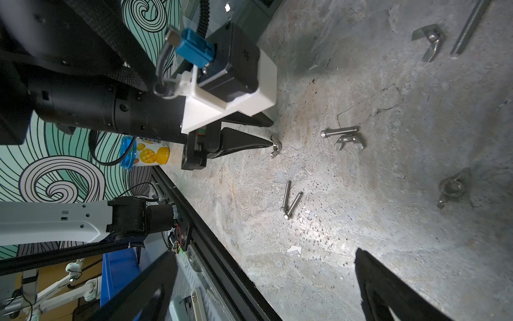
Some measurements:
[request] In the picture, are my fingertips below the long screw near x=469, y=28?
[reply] yes
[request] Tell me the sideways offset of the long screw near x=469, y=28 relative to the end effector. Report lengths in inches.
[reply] right: 5.7 inches
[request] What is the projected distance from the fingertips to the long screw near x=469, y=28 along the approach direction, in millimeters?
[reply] 89 millimeters
